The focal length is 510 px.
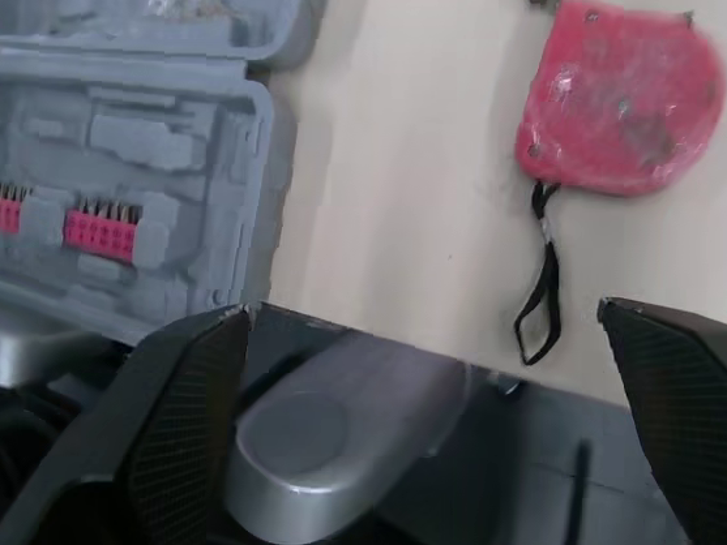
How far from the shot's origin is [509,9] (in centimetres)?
18.6

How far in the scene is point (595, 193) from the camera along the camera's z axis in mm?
173

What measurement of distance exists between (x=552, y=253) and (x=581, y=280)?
0.014m

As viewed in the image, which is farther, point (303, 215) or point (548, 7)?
point (303, 215)

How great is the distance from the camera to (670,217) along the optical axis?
16.4 centimetres

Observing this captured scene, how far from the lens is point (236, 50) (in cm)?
21.0

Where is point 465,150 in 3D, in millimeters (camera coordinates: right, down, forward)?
(38, -46, 191)

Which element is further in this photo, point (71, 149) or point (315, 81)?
point (71, 149)

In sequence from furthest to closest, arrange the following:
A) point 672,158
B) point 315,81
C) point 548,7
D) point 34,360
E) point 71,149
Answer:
point 34,360 > point 71,149 > point 315,81 > point 548,7 > point 672,158

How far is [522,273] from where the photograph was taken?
7.16 inches

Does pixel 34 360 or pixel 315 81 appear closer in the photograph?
pixel 315 81

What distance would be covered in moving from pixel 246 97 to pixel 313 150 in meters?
0.034

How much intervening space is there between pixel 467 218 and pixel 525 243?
2.3 centimetres

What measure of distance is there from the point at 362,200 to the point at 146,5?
0.149 meters

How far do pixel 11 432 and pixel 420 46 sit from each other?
28.1 centimetres

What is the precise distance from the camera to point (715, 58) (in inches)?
5.73

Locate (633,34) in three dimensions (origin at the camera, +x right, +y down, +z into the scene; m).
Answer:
(0.083, -0.073, 0.155)

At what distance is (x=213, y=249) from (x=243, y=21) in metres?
0.098

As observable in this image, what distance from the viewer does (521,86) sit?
0.184 m

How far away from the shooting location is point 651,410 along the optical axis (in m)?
0.084

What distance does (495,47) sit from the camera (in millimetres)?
188

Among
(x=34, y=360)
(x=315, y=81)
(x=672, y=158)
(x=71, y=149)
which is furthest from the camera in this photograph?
(x=34, y=360)

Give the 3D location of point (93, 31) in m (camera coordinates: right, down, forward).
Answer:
(-0.137, -0.122, 0.262)
